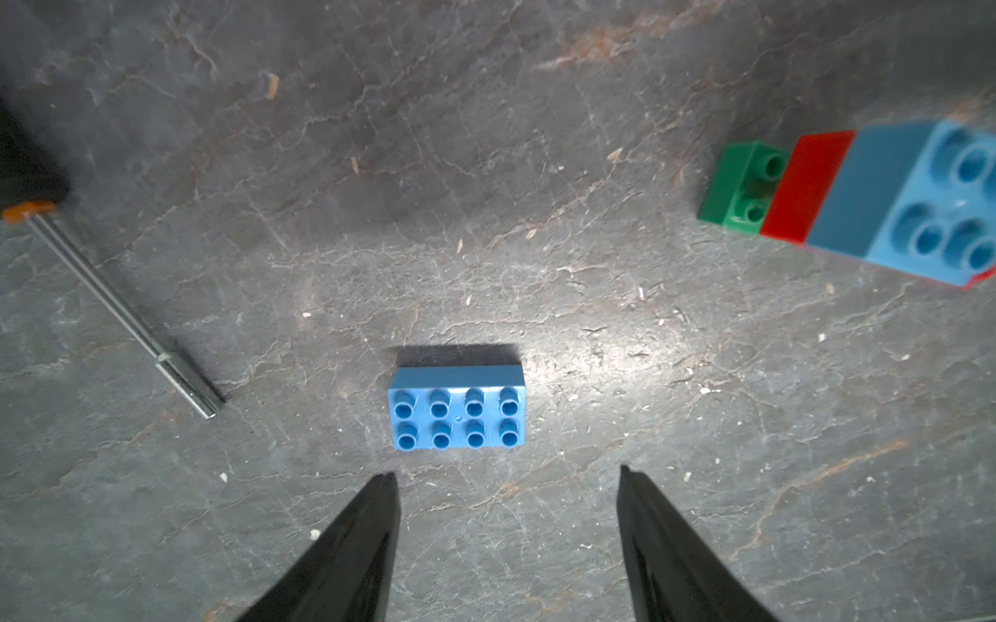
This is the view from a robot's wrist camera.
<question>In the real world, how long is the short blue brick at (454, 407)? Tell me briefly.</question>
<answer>62 mm or so.</answer>
